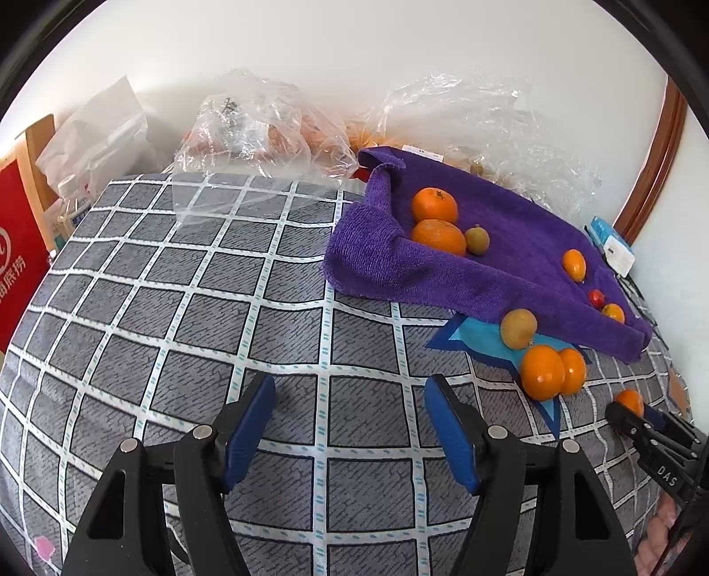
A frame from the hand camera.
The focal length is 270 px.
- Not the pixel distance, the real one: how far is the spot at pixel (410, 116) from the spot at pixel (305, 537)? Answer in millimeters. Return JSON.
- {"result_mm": 444}
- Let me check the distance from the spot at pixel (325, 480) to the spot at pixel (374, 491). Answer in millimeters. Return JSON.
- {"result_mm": 21}
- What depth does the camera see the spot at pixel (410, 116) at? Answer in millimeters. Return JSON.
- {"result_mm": 312}
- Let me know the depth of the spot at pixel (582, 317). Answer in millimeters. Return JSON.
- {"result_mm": 161}
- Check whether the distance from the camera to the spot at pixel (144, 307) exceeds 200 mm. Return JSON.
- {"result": false}
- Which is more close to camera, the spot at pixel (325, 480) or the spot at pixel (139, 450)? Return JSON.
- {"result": "spot at pixel (139, 450)"}
